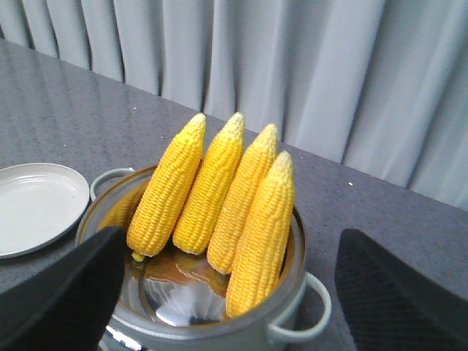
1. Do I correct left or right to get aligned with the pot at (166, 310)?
Left
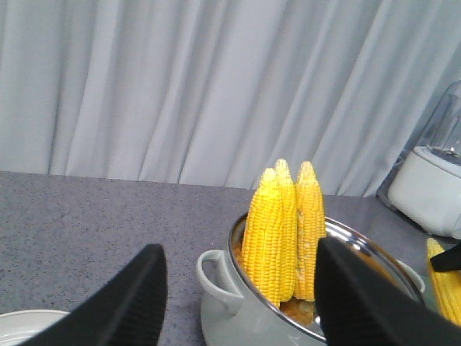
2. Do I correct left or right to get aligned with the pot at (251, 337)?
Right
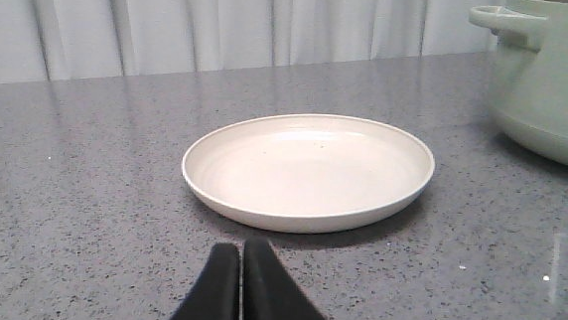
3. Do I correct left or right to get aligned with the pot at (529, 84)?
Right
